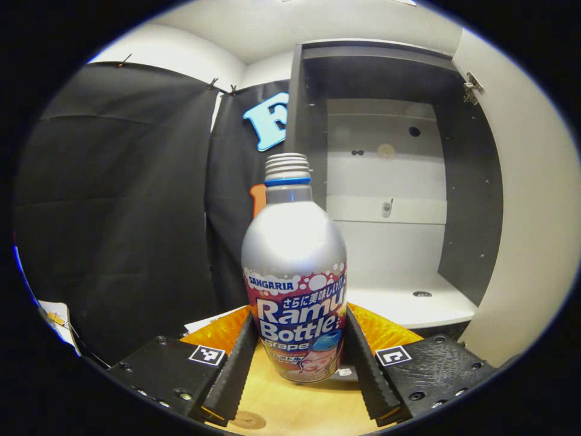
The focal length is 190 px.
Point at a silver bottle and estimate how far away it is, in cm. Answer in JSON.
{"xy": [293, 247], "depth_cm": 8.5}
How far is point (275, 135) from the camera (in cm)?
81.2
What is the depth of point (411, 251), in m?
0.49
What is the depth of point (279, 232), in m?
0.09
